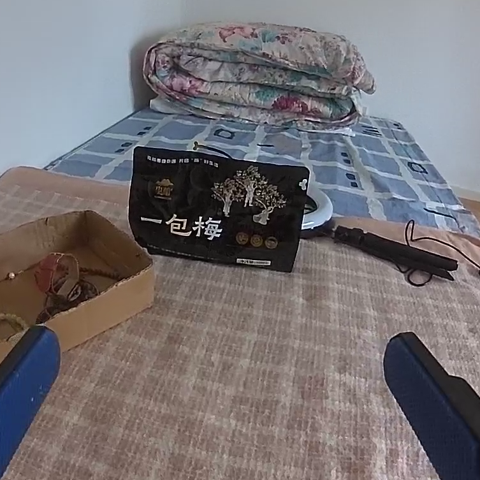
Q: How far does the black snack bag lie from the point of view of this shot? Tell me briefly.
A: 530mm from the camera.
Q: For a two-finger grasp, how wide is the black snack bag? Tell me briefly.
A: The black snack bag: about 146mm.
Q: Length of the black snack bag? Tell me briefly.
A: About 237mm.
